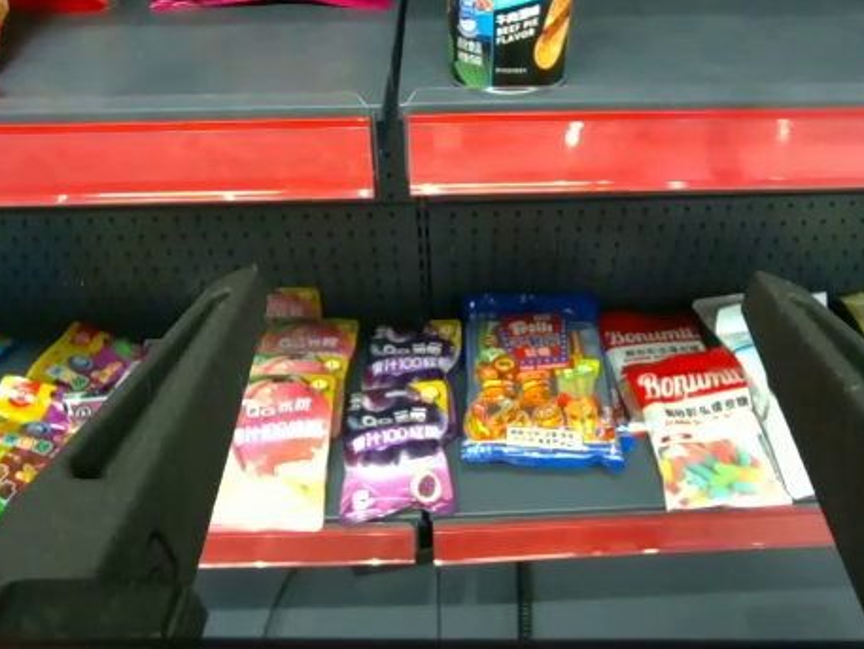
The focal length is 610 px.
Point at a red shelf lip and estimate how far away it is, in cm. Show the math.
Position in the image: (830, 148)
Endpoints: (737, 110), (739, 189)
Span in the image = √((739 − 737)² + (189 − 110)²) = 79 px
True span ≈ 3.9 cm
Depth = focal length × true span / span in the image = 610 × 3.9 / 79 = 30.1 cm
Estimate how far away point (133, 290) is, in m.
0.736
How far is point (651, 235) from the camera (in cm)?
72.3
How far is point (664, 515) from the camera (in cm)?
58.9
